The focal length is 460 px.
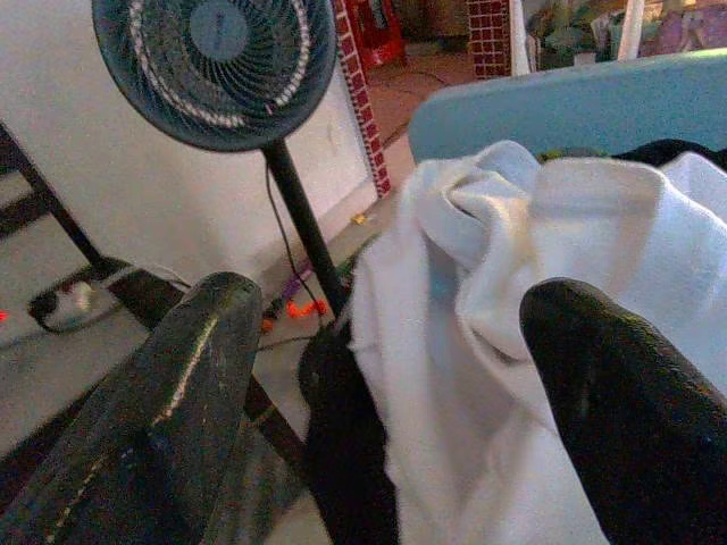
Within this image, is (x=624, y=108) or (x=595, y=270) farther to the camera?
(x=624, y=108)

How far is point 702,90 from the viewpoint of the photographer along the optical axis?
1.040ft

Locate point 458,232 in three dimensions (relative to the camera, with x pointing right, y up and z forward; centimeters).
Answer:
(4.5, 2.1, 23.4)

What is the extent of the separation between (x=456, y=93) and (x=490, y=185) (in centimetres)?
16.6

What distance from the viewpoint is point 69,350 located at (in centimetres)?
63.5

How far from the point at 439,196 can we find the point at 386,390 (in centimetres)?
10.9

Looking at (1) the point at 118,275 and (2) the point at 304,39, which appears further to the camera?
(1) the point at 118,275

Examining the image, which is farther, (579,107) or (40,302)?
(40,302)

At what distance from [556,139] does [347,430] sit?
0.274 metres

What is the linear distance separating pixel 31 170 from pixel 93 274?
19.9cm

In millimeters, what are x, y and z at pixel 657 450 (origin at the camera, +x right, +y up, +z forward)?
(39, -24, 62)

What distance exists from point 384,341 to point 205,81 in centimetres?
42.8

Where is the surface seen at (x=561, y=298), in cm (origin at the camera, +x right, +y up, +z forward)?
(3.7, -0.5, 8.9)

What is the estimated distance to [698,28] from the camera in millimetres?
1366

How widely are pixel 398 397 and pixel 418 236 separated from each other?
0.304 feet

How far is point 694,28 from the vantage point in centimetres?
137.0

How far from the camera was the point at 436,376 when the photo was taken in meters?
0.214

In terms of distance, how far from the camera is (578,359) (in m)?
0.081

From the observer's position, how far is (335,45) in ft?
1.733

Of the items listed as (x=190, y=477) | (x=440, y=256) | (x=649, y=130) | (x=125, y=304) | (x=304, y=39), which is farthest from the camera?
(x=125, y=304)

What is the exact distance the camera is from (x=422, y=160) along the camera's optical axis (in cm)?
42.6

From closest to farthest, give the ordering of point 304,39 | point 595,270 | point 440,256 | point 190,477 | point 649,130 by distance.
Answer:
1. point 190,477
2. point 595,270
3. point 440,256
4. point 649,130
5. point 304,39

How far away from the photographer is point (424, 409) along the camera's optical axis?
0.680ft
